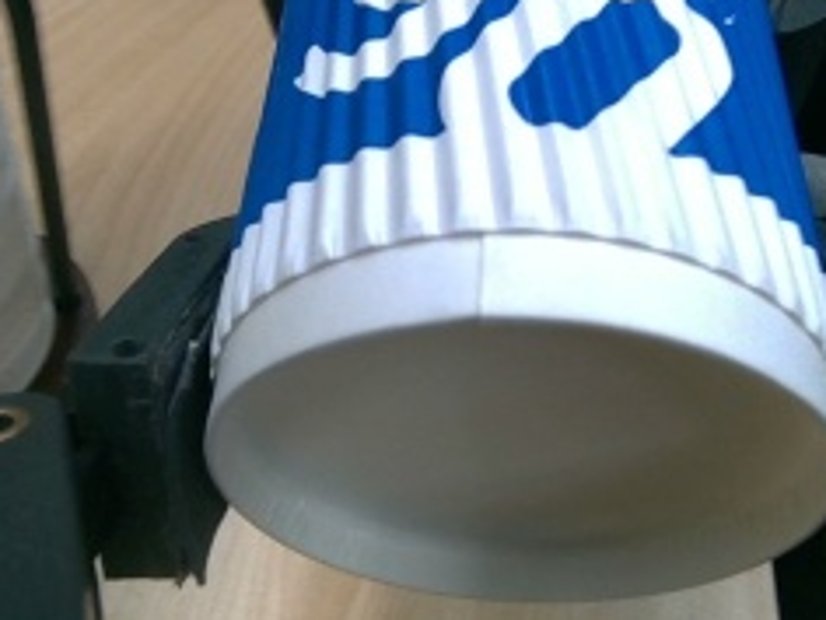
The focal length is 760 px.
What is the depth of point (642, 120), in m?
0.062
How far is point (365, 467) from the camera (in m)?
0.072
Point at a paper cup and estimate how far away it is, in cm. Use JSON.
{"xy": [526, 418], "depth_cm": 6.3}
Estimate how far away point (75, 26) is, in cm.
37.4
